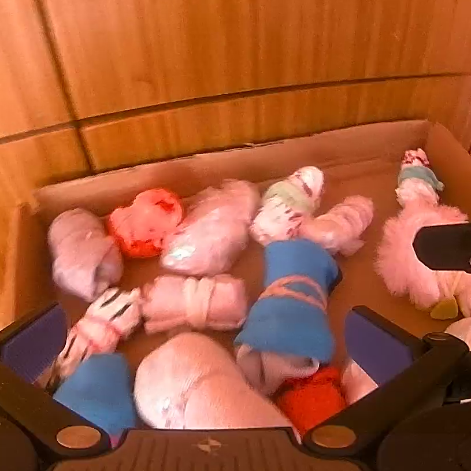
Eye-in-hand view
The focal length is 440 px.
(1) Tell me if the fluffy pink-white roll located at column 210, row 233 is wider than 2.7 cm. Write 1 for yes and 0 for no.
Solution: 1
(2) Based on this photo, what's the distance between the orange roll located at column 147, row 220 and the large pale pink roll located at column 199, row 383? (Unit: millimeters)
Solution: ~108 mm
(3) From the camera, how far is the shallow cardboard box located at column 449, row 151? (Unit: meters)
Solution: ~0.264 m
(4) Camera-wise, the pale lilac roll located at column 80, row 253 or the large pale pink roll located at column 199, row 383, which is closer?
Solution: the large pale pink roll
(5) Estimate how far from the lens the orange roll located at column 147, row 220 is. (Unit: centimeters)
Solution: ~25.0 cm
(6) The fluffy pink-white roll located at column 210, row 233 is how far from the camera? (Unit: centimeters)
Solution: ~23.8 cm
